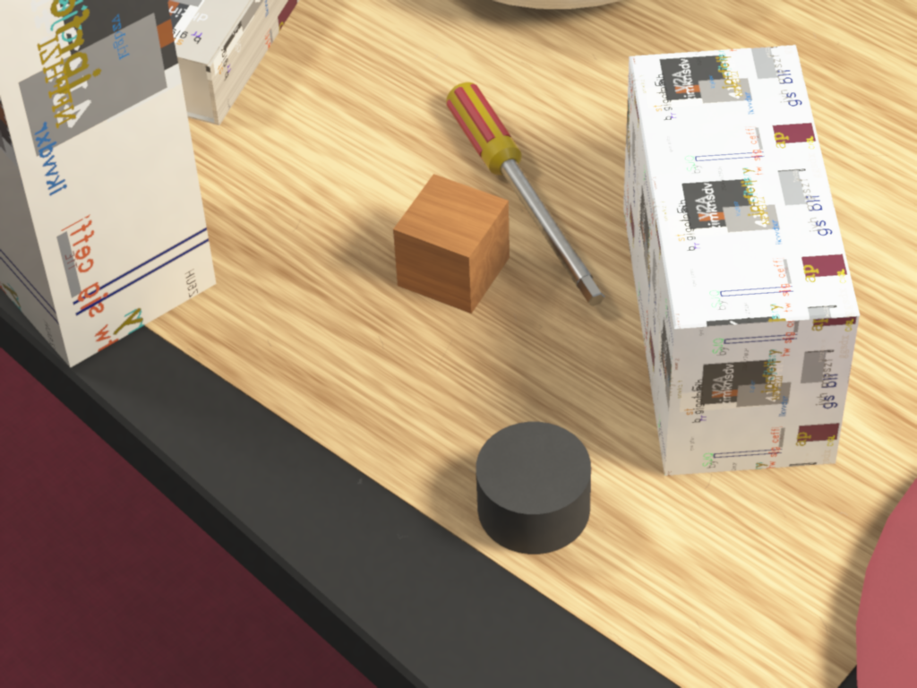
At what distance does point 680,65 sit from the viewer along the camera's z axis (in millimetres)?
806

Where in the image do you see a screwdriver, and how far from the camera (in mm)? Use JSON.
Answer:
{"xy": [507, 165], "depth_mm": 875}

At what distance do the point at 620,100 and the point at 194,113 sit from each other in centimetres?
17.2

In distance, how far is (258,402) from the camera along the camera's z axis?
0.818m

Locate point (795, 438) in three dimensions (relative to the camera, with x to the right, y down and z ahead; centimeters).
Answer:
(11.6, 3.3, 77.8)

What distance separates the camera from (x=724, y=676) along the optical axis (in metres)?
0.738

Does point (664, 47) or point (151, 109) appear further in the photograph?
point (664, 47)

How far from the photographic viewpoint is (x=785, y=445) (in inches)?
30.74

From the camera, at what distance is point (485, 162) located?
34.67 inches

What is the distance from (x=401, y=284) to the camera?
0.849 meters

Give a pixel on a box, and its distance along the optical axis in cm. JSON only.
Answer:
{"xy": [736, 262], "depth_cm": 74.5}

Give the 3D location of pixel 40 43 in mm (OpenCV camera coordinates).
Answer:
(-133, -96, 721)

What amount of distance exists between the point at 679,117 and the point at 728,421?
10.8 cm

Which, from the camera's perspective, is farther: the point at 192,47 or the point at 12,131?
the point at 192,47

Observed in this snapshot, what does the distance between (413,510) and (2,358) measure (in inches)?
52.47

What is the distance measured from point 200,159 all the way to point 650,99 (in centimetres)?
19.9

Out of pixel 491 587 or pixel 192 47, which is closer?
pixel 491 587

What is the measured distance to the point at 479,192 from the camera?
32.97 inches

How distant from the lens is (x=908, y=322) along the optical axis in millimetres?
832
